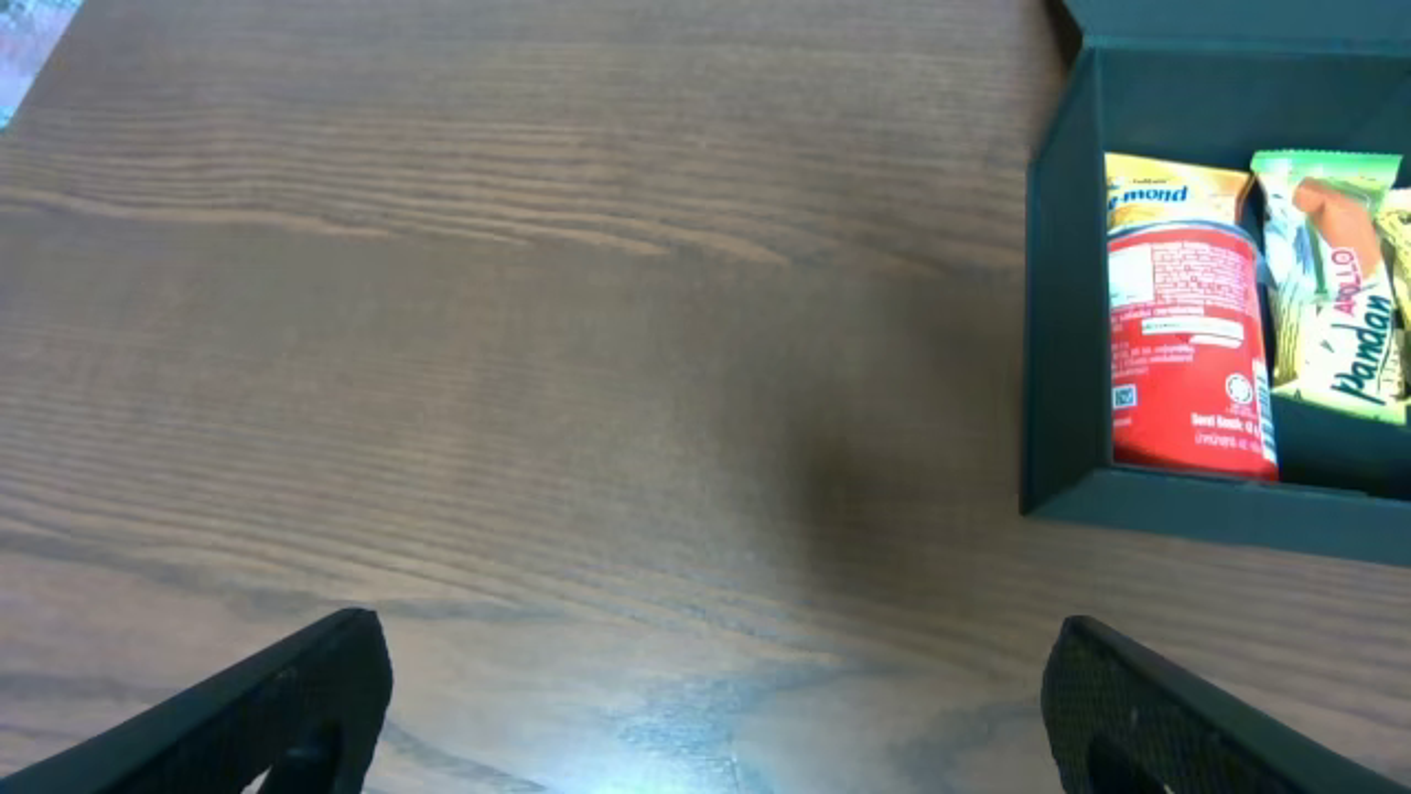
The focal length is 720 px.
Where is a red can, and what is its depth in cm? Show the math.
Pixel: (1193, 411)
Edge pixels: (1112, 355), (1264, 349)
Span in the image = sqrt((1264 - 1112)^2 + (355 - 349)^2) = 152 px
True span: about 5.1 cm
Depth = focal length * true span / span in the image = 720 * 5.1 / 152 = 24.2 cm
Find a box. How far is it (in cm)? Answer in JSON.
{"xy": [1213, 80], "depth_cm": 29.4}
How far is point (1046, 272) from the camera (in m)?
0.315
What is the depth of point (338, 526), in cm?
33.5
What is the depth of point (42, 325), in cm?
39.7
